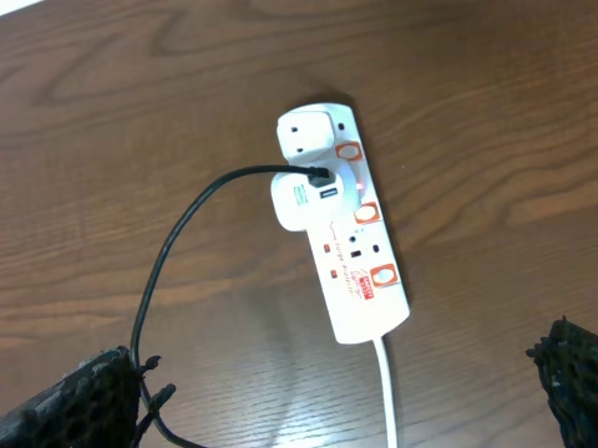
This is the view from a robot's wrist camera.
depth from camera for point column 137, row 230
In centimeters, please. Format: JSON
Answer: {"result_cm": 40.8}
depth of point column 383, row 342
In centimeters, please. Format: JSON
Answer: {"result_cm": 35.3}
Estimate depth: point column 90, row 260. In centimeters, please. Format: JSON
Answer: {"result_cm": 41.6}
